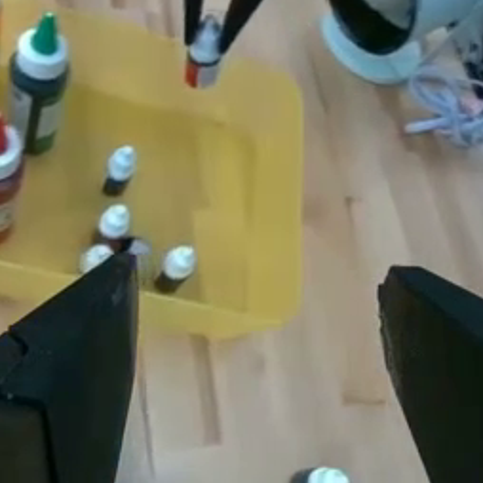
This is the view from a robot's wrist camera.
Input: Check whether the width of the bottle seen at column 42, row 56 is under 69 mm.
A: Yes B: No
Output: A: Yes
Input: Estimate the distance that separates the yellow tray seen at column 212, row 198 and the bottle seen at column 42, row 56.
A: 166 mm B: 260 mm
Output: A: 166 mm
